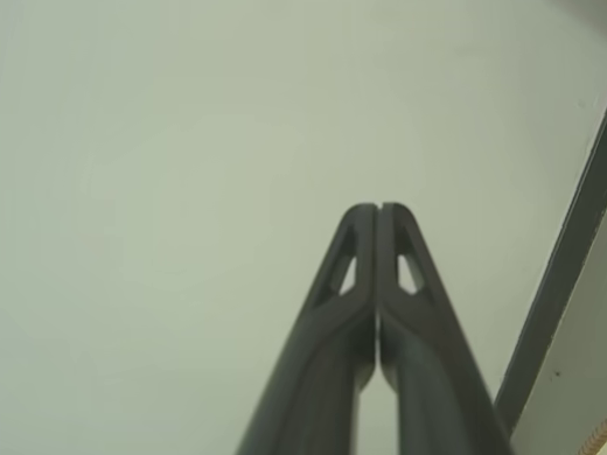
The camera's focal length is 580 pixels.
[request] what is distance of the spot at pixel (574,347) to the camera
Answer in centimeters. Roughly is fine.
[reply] Maybe 69 cm.
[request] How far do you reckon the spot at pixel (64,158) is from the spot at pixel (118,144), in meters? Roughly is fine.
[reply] Somewhere around 0.05 m.
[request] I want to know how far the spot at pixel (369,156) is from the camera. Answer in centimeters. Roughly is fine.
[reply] Close to 60 cm.
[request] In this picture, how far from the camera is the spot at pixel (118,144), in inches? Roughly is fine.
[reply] 23 in or so.
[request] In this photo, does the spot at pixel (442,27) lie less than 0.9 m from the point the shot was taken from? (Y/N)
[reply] Y
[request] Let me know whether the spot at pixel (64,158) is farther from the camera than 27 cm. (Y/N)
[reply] Y
